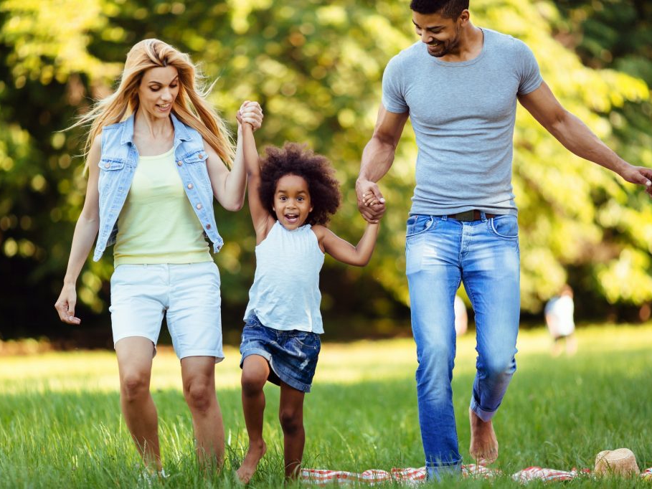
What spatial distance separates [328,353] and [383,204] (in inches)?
1128

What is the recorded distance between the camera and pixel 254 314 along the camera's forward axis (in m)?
8.78

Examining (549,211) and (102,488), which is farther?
(549,211)

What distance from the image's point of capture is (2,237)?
3811 centimetres

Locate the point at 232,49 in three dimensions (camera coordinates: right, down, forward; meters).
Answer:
(-1.61, -3.37, 30.91)

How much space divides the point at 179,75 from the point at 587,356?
1653 centimetres

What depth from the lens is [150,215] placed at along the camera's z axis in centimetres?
904

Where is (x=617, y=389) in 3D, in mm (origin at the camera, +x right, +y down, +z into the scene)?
(2429, 1212, 14930)

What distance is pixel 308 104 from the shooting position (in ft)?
111

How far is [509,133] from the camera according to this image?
9163mm

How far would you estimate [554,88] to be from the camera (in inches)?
1267

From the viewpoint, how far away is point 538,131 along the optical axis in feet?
106

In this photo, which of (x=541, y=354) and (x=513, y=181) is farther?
(x=513, y=181)

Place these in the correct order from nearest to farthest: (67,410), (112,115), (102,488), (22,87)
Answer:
(102,488)
(112,115)
(67,410)
(22,87)

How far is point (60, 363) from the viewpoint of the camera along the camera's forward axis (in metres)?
30.9

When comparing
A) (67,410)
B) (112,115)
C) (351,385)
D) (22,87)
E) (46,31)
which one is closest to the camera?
(112,115)

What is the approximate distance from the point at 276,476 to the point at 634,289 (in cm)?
3345

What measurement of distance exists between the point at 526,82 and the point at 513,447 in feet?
9.26

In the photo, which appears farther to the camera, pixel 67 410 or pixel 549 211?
pixel 549 211

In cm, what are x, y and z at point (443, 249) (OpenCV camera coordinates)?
(59, 3, 899)

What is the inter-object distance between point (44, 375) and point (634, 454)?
12.4 meters

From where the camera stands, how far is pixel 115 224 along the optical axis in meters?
9.11

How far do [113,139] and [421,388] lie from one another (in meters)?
2.03
